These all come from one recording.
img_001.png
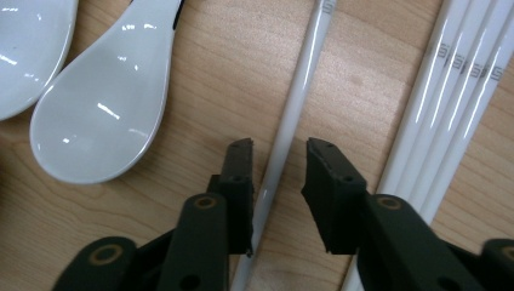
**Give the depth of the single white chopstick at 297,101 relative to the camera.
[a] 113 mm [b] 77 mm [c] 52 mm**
a

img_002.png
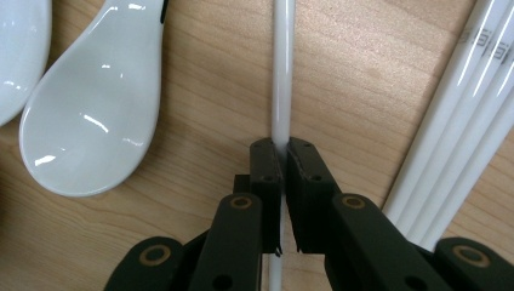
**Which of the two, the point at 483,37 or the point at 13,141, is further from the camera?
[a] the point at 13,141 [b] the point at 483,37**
a

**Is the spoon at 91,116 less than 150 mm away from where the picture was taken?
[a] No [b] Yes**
b

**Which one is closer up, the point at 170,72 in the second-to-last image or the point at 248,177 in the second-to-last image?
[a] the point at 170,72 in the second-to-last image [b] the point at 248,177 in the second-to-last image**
b

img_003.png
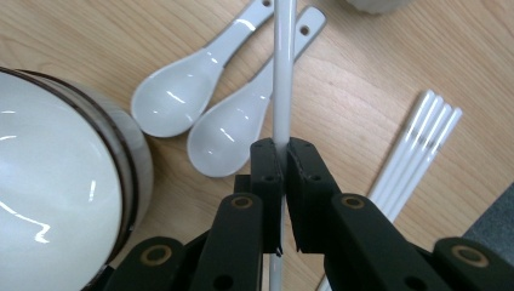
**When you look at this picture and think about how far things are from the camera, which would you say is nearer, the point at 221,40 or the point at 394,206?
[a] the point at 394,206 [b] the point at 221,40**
b

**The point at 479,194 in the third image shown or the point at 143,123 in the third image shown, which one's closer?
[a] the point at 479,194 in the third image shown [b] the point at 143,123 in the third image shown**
b

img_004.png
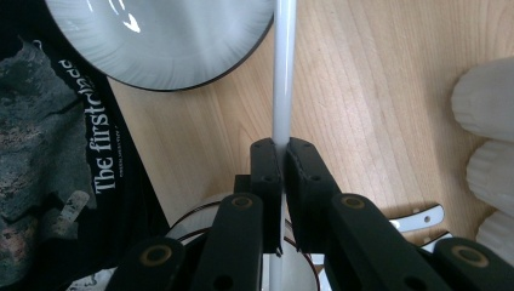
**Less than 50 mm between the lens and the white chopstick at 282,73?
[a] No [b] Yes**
a

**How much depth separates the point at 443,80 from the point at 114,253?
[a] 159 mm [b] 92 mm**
b

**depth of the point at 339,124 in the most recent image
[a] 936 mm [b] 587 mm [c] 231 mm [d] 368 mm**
c

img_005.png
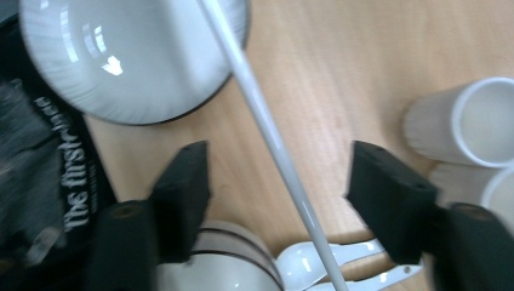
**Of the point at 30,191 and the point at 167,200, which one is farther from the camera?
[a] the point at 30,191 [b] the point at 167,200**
a

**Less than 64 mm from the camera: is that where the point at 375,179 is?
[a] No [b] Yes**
a

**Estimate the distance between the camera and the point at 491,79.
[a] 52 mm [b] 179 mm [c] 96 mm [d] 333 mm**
b

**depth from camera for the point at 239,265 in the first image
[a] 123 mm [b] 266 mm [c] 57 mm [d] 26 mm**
a

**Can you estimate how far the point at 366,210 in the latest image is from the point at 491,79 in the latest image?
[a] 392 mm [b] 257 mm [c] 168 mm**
c

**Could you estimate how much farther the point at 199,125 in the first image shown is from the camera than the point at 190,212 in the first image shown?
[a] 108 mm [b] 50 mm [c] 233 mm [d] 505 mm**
b

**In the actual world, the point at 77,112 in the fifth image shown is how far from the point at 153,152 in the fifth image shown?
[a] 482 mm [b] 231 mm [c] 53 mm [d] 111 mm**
d

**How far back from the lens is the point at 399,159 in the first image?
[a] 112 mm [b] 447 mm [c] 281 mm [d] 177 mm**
a

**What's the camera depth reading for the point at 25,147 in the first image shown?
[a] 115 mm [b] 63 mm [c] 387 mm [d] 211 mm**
a

